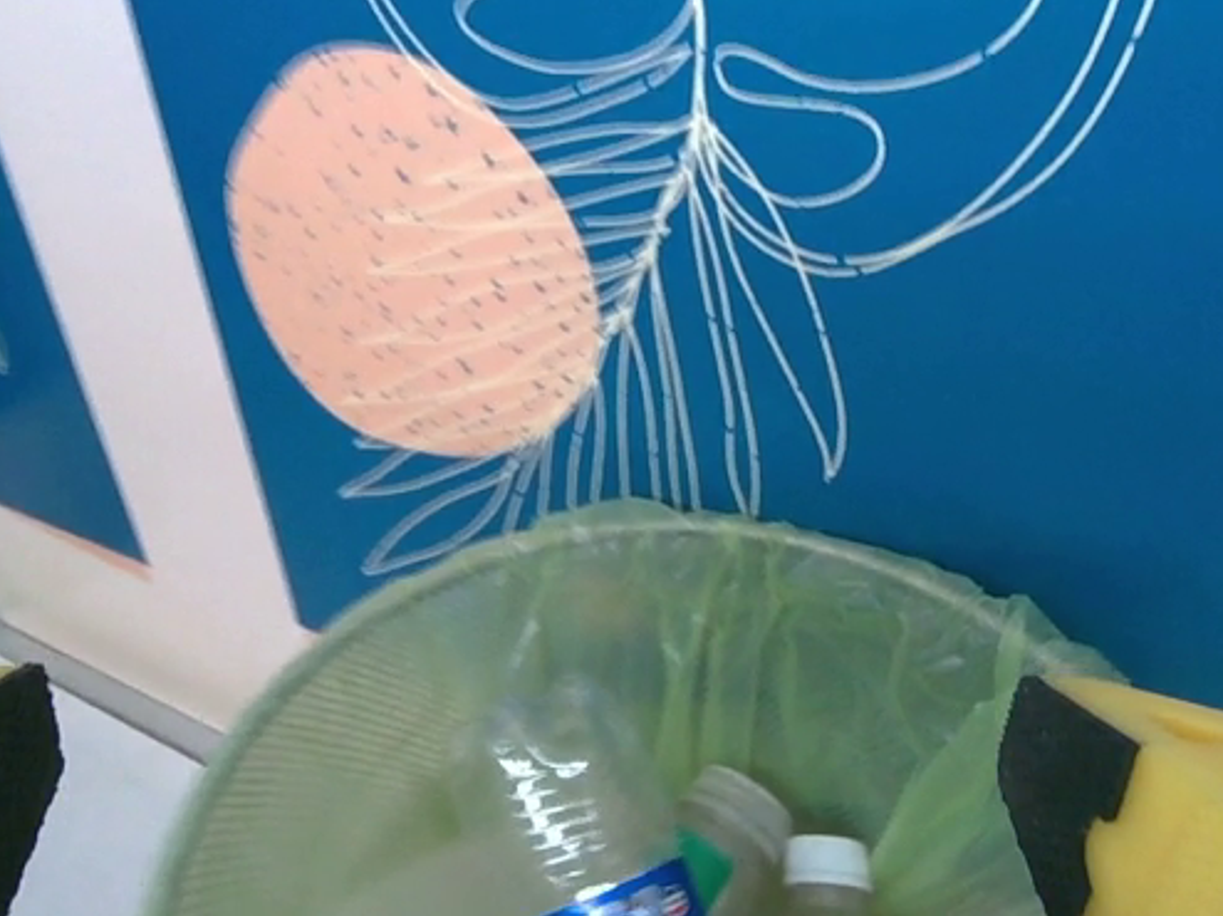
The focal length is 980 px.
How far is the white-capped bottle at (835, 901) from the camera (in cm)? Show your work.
Real size ≈ 3.0 cm
Edge pixels: (786, 901), (870, 901)
Size in pixels = 870 - 786 = 84 px
Depth = focal length * real size / size in pixels = 980 * 3.0 / 84 = 35.0 cm
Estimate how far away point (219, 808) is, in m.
0.27
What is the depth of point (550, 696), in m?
0.32
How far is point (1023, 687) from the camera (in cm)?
9.0
